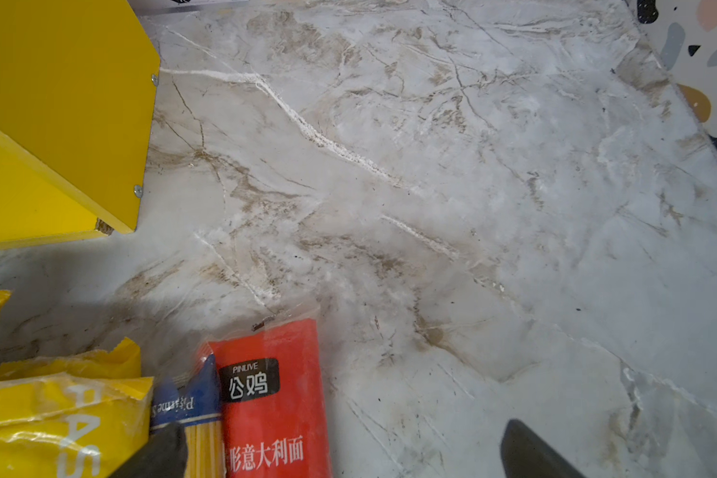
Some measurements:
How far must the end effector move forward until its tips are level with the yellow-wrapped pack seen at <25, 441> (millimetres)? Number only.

34

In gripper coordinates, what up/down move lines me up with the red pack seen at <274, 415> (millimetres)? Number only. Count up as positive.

-75

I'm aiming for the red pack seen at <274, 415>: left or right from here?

left

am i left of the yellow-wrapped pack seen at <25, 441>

no

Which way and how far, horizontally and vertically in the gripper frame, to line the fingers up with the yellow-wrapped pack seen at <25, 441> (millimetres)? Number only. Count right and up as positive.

-144, -50

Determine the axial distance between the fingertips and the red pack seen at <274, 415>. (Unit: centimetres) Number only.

6.6

